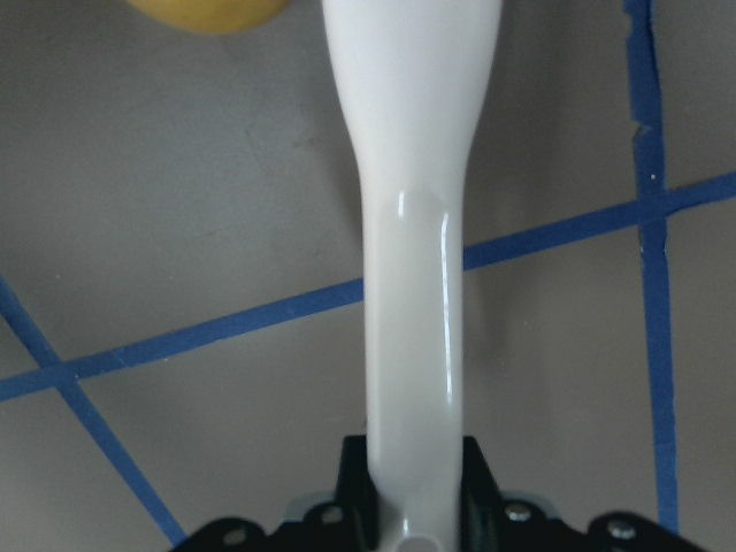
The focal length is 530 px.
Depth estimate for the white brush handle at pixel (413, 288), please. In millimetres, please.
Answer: The camera is 125 mm from the white brush handle at pixel (413, 288).
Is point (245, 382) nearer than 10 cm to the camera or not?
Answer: No.
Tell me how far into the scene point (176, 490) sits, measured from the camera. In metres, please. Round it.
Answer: 0.25 m, roughly.
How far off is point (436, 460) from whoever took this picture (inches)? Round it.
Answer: Around 5 in.
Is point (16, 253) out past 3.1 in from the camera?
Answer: Yes.
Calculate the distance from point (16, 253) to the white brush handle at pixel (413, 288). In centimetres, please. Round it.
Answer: Just about 15 cm.
